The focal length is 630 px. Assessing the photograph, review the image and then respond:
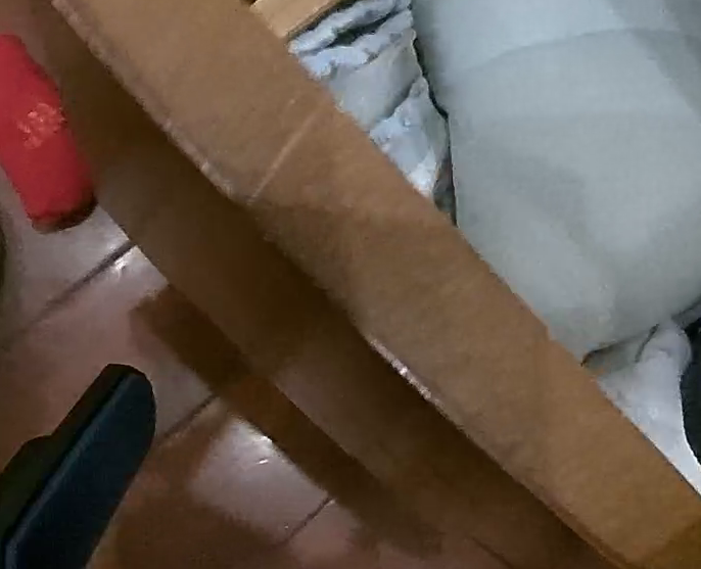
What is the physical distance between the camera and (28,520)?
70 millimetres

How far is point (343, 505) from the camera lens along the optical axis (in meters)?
0.438

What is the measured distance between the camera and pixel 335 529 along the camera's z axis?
435 millimetres

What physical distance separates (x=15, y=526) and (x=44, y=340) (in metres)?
0.348

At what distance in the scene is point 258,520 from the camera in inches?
16.57

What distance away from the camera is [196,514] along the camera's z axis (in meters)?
0.408

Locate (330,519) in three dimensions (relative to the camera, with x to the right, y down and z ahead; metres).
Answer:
(-0.017, 0.171, 0.435)

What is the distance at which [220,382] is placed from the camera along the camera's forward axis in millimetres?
418

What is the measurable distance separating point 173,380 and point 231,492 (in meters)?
0.087

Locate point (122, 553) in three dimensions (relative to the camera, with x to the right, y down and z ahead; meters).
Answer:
(-0.160, 0.190, 0.391)

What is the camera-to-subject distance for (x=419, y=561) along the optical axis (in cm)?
45.3

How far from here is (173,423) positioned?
0.409m

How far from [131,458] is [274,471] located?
13.37 inches

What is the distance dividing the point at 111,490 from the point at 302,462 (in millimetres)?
349

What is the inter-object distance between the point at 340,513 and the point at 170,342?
170 millimetres

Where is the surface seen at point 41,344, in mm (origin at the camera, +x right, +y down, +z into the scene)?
(-202, 45, 377)

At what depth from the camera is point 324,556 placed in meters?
0.432
